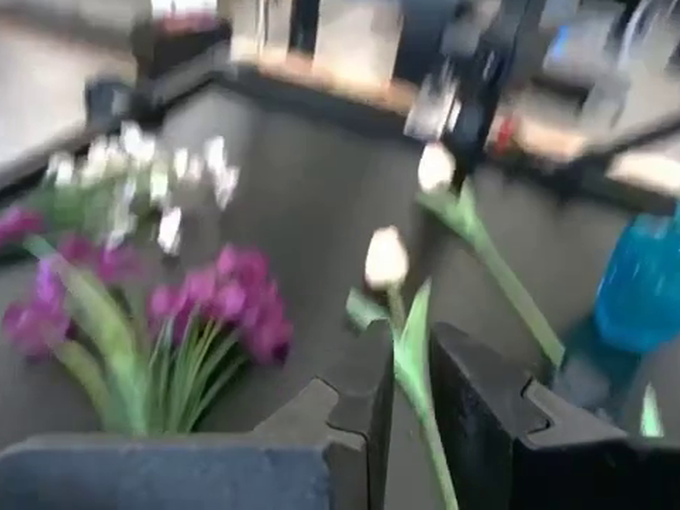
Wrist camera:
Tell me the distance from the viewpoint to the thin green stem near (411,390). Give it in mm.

311 millimeters

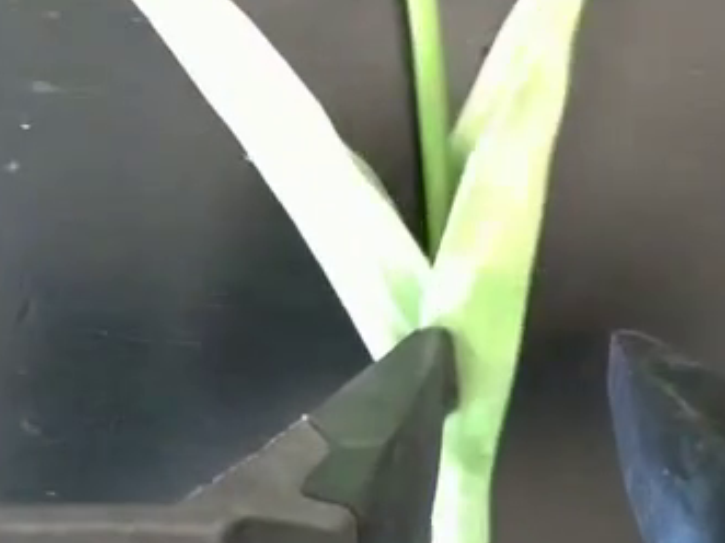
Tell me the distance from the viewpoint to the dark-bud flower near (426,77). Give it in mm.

99 millimeters

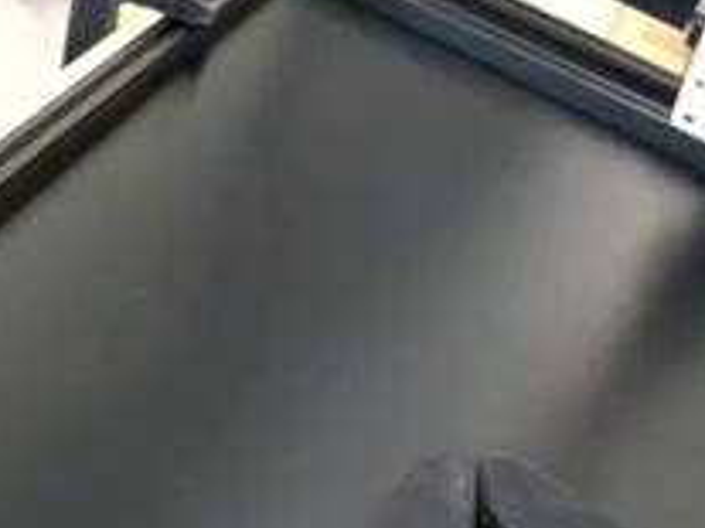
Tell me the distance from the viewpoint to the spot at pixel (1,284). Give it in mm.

495 millimeters

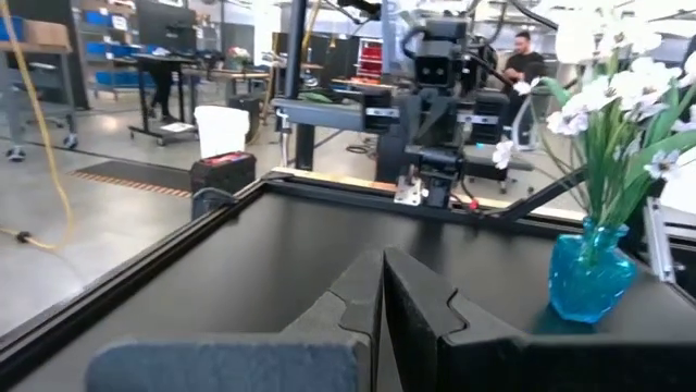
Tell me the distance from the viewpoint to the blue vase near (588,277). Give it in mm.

404 millimeters

